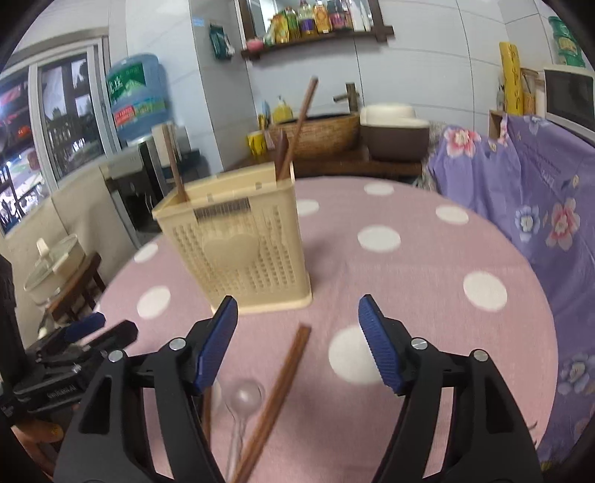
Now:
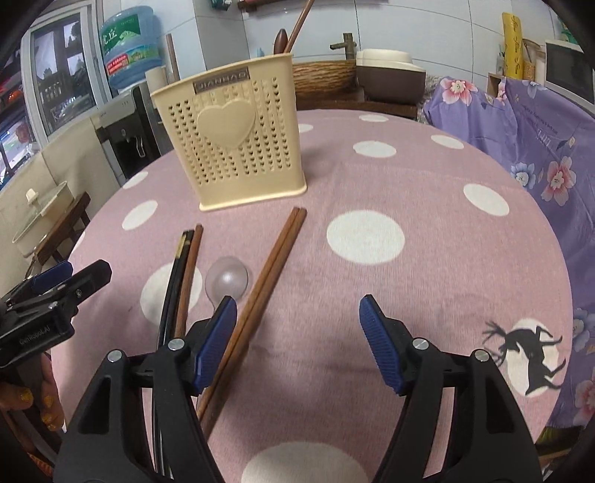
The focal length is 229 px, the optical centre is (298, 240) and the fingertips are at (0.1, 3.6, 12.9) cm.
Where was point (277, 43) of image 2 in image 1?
[277, 162]
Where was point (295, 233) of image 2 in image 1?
[300, 352]
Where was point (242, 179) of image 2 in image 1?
[250, 291]
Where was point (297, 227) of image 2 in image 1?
[302, 346]
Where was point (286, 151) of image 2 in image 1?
[291, 270]
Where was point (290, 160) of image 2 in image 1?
[295, 277]
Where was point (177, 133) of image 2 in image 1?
[182, 250]
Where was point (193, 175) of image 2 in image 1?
[202, 285]
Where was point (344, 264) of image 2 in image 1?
[343, 384]
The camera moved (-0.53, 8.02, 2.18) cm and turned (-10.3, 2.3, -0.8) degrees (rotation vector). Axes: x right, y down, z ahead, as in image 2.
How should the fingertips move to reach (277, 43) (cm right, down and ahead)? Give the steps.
In image 1: (277, 162)
Lens distortion: too large to triangulate
Estimated depth ≈ 17.9 cm
Right of the camera ≈ -2.2 cm
Down from the camera ≈ -21.3 cm
From the fingertips = (right, down, depth) − fingertips = (-2.2, -21.3, 17.9) − (0.1, 3.6, 12.9) = (-2.3, -24.9, 5.0) cm
Between the fingers? no
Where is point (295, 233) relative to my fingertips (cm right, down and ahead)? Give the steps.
In image 1: (300, 352)
Lens distortion: too large to triangulate
Estimated depth ≈ 20.7 cm
Right of the camera = (x − centre x) × depth ÷ focal length = (295 − 298) × 20.7 ÷ 229 = -0.3 cm
Down from the camera = (y − centre y) × depth ÷ focal length = (233 − 240) × 20.7 ÷ 229 = -0.6 cm
From the fingertips = (right, down, depth) − fingertips = (-0.3, -0.6, 20.7) − (0.1, 3.6, 12.9) = (-0.4, -4.2, 7.8) cm
Between the fingers? no
